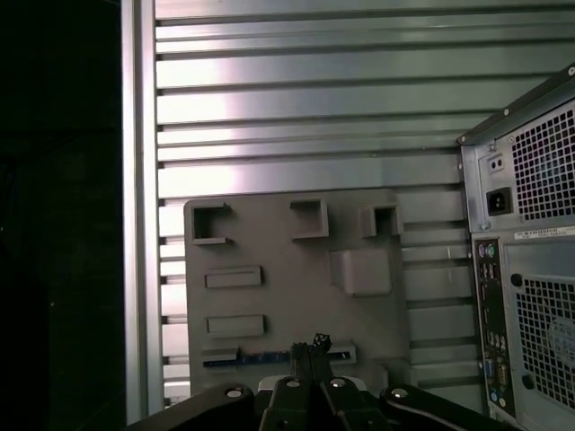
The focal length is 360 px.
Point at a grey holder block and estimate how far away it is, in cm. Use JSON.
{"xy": [360, 273], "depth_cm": 21.9}
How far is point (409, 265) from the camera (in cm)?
36.7
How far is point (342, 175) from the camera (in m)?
0.373
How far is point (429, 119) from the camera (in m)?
0.381
